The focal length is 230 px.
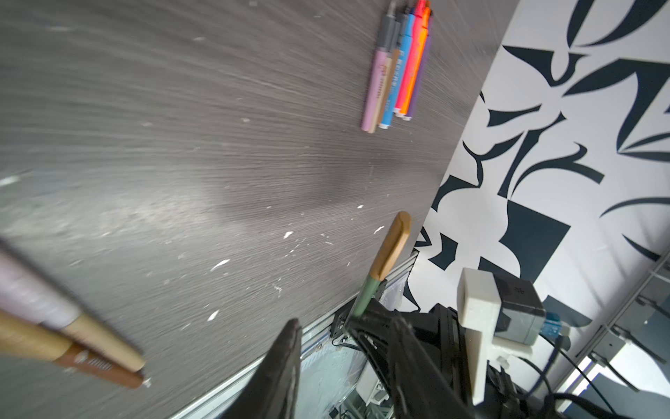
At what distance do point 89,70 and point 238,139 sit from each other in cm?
8.3

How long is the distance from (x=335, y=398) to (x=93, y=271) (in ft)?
2.644

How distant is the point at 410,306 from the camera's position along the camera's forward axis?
0.799 m

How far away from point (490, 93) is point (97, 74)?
0.731 m

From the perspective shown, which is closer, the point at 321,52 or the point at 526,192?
the point at 321,52

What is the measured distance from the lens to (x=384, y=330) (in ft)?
0.675

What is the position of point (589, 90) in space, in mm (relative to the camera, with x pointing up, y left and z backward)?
(220, -529, -496)

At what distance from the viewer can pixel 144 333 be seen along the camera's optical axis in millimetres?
193

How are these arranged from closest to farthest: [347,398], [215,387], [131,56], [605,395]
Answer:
1. [131,56]
2. [215,387]
3. [605,395]
4. [347,398]

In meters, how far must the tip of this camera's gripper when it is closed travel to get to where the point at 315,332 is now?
0.386

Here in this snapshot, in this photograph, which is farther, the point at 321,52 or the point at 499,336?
the point at 321,52

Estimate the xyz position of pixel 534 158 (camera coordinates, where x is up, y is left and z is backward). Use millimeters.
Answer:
(96, -464, -563)

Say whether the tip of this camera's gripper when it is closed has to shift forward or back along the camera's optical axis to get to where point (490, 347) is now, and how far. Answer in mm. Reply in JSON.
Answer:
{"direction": "forward", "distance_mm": 65}

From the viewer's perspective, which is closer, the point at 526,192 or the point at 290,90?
the point at 290,90

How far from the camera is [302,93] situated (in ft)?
0.683

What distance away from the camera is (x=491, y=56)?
1.737 feet

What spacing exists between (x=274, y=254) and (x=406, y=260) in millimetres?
530

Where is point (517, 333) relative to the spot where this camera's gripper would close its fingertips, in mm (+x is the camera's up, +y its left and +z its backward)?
(-30, -115, -57)

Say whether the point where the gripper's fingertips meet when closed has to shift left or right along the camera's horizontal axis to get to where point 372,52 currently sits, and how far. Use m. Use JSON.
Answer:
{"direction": "right", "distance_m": 0.033}

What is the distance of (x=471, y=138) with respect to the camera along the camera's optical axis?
63.9 cm

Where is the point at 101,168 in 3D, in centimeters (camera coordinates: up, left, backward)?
(1.8, 13.6, -13.2)

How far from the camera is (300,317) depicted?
1.235 feet

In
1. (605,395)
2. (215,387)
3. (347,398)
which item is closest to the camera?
(215,387)

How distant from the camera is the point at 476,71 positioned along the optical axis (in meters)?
0.498

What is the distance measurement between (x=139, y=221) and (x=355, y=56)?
0.225 meters

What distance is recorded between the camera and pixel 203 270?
0.208m

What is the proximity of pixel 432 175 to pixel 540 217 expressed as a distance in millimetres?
277
